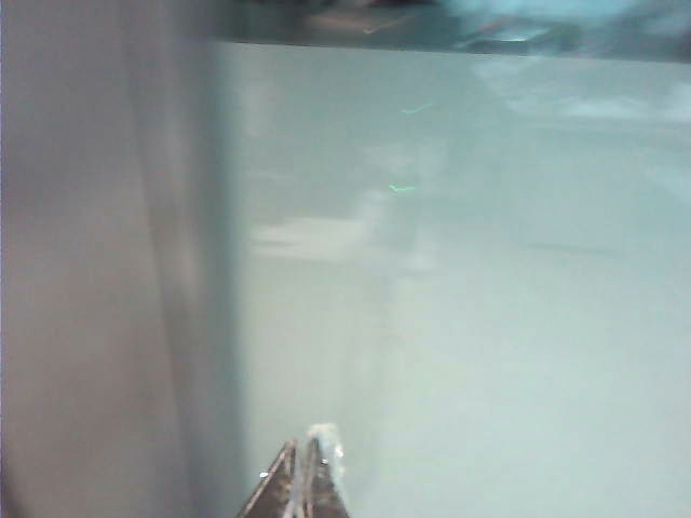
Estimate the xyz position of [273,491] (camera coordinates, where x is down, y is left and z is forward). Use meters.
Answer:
(0.037, 0.012, 0.078)

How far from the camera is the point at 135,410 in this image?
0.476 meters

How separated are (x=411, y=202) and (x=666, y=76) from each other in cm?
19.5

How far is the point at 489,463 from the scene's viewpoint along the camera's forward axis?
1.653 feet

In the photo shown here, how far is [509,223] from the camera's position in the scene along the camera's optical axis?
395mm

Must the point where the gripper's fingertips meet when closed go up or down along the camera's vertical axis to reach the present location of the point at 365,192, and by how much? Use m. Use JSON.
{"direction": "up", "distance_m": 0.090}

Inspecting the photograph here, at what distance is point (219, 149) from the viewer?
0.402 metres

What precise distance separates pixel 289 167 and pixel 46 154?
17.9 cm

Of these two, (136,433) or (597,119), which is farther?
(136,433)

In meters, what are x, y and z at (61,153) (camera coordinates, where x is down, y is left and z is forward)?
(-0.077, 0.216, 0.366)

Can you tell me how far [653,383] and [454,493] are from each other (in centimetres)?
23.0

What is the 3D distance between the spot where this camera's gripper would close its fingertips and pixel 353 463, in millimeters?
470

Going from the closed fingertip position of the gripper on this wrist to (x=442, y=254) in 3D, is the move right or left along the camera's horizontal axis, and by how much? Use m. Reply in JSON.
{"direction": "right", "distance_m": 0.085}

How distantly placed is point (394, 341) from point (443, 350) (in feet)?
0.148

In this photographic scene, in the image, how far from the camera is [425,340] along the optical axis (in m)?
0.452

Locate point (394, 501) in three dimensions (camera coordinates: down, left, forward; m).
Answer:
(0.268, -0.047, 0.541)

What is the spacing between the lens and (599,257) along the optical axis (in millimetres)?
394

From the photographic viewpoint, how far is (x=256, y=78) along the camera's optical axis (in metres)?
0.370

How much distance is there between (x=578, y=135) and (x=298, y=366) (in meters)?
0.318

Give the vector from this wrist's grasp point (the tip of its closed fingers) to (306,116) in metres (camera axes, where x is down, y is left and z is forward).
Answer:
(-0.146, 0.026, 0.281)

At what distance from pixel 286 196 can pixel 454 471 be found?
1.103ft

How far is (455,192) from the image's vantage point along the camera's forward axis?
39.0cm

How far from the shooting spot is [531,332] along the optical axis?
0.429m
